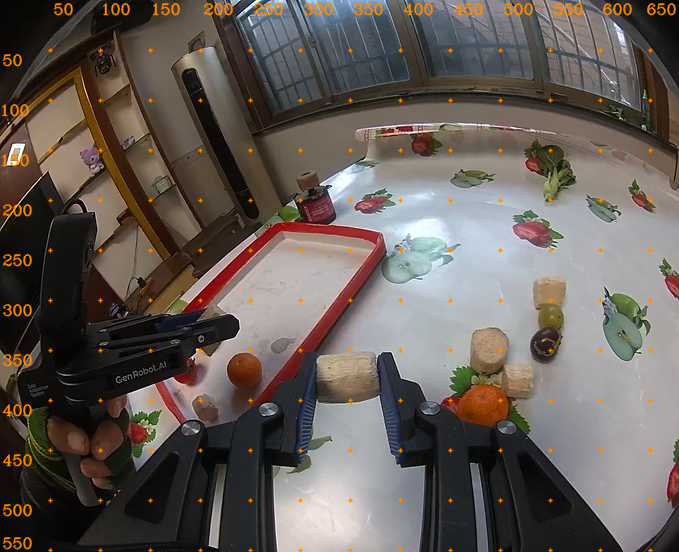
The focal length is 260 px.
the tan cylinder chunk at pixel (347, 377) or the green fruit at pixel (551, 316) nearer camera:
tan cylinder chunk
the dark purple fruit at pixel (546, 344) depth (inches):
6
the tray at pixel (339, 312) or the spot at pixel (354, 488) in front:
spot at pixel (354, 488)
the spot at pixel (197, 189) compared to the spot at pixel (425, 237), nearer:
spot at pixel (425, 237)
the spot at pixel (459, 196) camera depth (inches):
15
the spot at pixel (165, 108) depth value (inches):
49
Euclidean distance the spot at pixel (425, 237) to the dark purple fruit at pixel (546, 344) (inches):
8
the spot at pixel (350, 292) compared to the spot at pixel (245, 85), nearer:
spot at pixel (350, 292)
